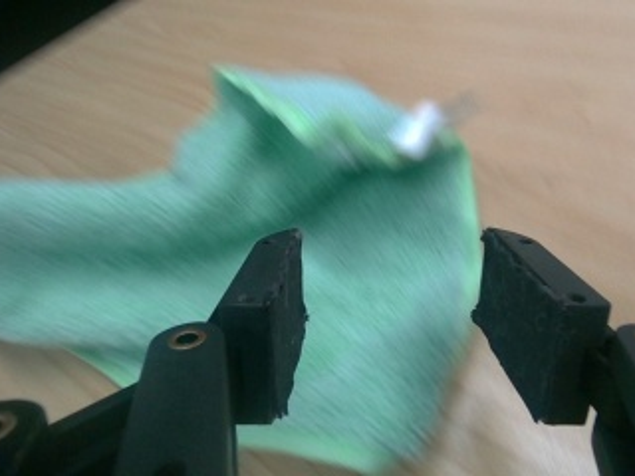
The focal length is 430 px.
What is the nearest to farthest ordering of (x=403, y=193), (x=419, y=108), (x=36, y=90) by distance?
(x=403, y=193) < (x=419, y=108) < (x=36, y=90)

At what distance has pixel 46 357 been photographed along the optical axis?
197 mm

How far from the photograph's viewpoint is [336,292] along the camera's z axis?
0.175 m

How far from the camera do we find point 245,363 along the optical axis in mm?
75

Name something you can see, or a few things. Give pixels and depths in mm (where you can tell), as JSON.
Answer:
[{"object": "cloth", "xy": [364, 246], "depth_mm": 183}, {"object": "white tag", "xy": [417, 129]}]

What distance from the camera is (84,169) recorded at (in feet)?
0.929

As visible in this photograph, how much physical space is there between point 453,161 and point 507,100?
5.6 centimetres

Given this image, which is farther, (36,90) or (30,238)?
(36,90)

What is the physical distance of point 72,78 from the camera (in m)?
0.377

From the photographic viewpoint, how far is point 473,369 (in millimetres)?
141

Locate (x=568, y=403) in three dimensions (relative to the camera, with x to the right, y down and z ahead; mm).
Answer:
(43, 29, 71)

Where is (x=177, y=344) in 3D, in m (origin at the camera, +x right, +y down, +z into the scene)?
(-0.022, 0.017, 0.070)

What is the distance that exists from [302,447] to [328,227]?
90 mm

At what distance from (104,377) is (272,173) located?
0.364 ft

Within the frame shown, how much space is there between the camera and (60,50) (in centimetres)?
42.3

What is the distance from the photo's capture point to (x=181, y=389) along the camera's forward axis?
0.193ft

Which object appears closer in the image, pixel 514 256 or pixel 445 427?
pixel 514 256

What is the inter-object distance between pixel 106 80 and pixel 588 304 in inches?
15.09
